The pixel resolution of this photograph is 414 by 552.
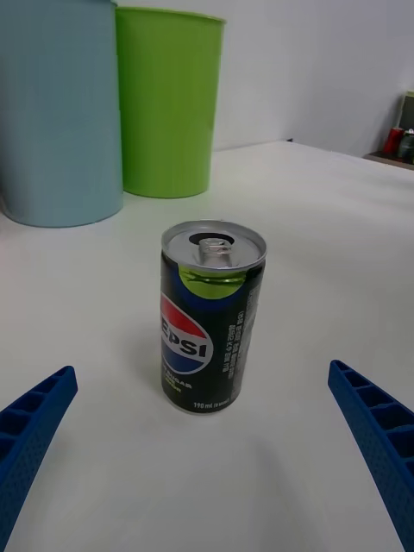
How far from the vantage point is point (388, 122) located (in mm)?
1403

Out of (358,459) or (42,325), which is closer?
(358,459)

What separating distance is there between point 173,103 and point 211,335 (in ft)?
1.21

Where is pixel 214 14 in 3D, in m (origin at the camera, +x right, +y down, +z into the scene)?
(0.015, -0.469, 0.597)

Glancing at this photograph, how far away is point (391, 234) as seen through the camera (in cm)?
44.4

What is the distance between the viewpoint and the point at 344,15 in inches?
34.03

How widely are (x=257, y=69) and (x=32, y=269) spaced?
26.28 inches

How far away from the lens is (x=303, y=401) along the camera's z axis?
0.21 m

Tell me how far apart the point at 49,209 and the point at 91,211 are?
47 millimetres

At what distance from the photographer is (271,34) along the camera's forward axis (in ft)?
2.35

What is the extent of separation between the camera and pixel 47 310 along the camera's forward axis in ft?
0.90

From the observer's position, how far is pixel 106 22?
33.2 cm

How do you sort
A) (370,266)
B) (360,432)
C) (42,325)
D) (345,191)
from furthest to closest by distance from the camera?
(345,191), (370,266), (42,325), (360,432)

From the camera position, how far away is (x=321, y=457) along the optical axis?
0.18 meters

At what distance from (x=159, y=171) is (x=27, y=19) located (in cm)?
22.0

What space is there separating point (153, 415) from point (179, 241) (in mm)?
105

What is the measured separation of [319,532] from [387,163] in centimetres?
152.9

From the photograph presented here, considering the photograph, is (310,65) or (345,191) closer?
(345,191)

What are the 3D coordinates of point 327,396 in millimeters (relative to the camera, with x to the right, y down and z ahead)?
(79, 77, 218)

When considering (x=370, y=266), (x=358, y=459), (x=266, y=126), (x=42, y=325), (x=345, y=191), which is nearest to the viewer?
(x=358, y=459)

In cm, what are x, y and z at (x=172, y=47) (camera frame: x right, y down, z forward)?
(-4.0, -27.4, 39.8)

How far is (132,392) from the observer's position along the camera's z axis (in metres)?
0.21

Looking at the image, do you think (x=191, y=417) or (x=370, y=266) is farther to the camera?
(x=370, y=266)
